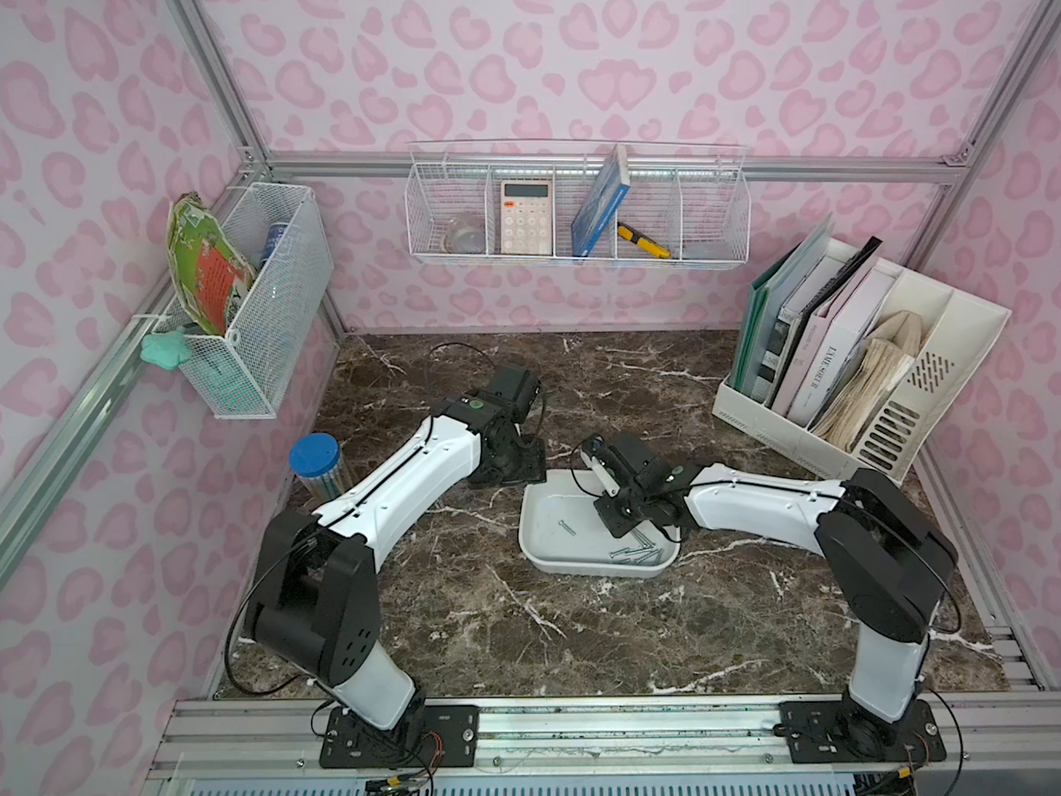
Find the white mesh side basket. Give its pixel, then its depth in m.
(246, 370), 0.743 m
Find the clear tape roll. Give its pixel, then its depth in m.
(460, 240), 0.956 m
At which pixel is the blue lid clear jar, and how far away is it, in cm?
(314, 457), 79.4 cm
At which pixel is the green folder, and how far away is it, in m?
(768, 293), 0.845 m
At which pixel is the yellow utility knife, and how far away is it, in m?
(625, 232), 1.006 m
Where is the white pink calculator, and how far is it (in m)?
(525, 206), 0.966 m
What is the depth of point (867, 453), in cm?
102.6
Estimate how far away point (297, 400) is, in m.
1.124
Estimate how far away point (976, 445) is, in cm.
99.3
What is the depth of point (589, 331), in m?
1.234
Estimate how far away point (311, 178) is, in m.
1.005
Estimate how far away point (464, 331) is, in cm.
125.4
